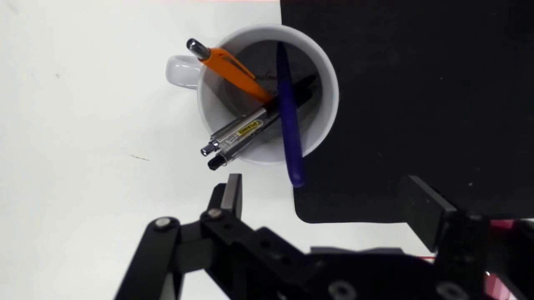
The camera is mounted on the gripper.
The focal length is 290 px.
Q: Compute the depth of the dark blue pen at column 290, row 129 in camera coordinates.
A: 18 cm.
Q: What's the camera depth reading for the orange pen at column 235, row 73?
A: 18 cm.
